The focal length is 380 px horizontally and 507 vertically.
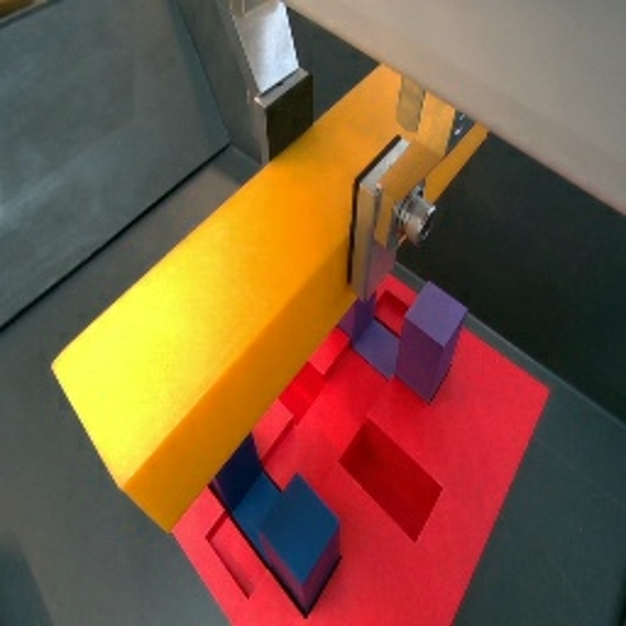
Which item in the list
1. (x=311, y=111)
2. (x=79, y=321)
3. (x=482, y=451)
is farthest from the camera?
(x=79, y=321)

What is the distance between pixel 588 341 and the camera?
309mm

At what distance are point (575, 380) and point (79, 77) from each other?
1.912 ft

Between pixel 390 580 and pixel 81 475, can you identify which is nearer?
pixel 390 580

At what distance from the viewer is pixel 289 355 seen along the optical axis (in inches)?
4.74

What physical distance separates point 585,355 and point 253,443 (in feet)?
0.918

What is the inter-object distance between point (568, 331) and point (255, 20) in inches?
12.63

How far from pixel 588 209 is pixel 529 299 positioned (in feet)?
0.252

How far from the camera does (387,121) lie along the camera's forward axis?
5.70 inches

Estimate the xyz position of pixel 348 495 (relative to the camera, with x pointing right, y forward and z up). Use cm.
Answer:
(2.8, 25.1, -9.0)

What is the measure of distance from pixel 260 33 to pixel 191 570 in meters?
0.279

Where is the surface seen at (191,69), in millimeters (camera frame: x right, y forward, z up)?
(-156, 520, 250)

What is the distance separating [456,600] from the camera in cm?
21.8

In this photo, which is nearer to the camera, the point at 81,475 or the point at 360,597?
the point at 360,597

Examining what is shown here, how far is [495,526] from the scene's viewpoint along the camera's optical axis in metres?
0.288

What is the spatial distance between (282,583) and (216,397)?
166mm

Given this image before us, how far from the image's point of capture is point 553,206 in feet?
0.932

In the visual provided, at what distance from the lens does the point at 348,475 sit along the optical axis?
0.257m

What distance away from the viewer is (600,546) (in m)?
0.277

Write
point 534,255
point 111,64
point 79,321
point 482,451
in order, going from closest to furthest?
1. point 482,451
2. point 534,255
3. point 79,321
4. point 111,64

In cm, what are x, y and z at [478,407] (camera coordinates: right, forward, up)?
(12.4, 27.4, -5.1)

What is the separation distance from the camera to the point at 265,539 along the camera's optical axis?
0.628ft
